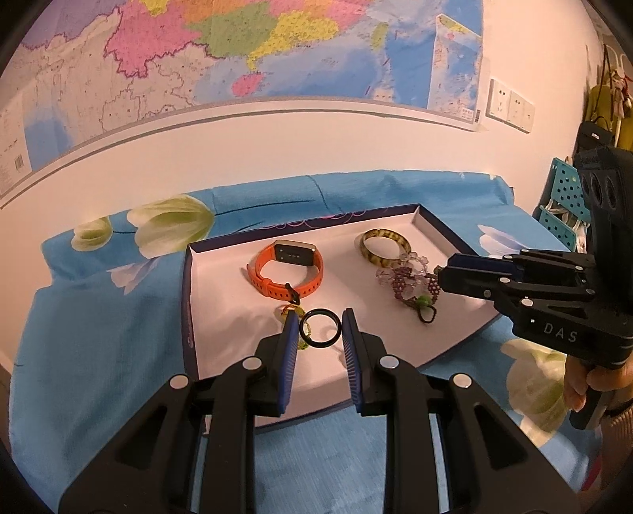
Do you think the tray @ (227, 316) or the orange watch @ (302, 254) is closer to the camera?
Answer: The tray.
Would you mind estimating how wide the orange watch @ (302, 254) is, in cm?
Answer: Approximately 6.9 centimeters.
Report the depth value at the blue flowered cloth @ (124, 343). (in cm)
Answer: Approximately 15.9 centimeters.
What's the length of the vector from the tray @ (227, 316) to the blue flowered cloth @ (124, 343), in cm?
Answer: Approximately 11.0 centimeters.
